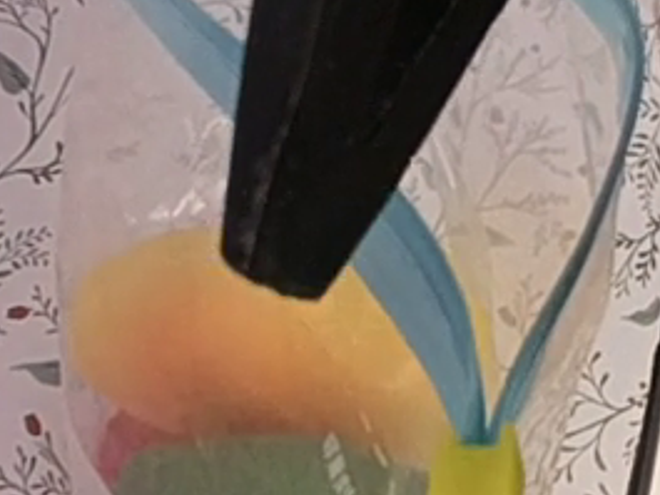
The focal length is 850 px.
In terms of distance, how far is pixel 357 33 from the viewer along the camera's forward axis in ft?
0.220

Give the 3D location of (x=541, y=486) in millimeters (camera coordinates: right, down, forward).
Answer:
(89, 104, 349)

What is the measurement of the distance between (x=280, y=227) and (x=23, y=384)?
0.300 metres

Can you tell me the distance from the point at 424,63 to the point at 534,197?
347mm

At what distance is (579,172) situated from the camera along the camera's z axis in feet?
1.420

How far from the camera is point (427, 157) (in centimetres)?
42.0

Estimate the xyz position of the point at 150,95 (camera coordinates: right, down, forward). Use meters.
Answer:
(-0.089, -0.073, 0.406)

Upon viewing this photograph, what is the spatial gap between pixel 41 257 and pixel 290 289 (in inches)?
12.35

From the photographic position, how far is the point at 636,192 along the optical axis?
0.436 meters

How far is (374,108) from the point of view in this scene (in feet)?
0.257

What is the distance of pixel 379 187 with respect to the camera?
8.3cm

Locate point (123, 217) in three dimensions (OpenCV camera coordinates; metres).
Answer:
(-0.092, -0.013, 0.369)

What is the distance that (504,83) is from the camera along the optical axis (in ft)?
1.482

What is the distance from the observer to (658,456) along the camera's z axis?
1.200ft

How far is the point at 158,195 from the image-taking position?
378mm
